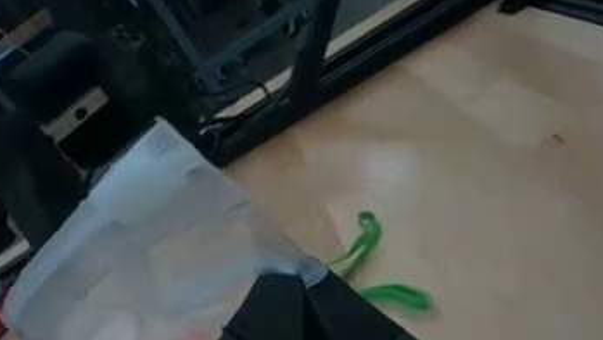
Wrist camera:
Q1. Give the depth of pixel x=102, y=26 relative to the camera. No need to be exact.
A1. 0.53 m

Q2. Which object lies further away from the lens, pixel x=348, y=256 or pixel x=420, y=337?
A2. Pixel x=348, y=256

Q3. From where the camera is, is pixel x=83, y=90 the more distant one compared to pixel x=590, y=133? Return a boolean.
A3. False

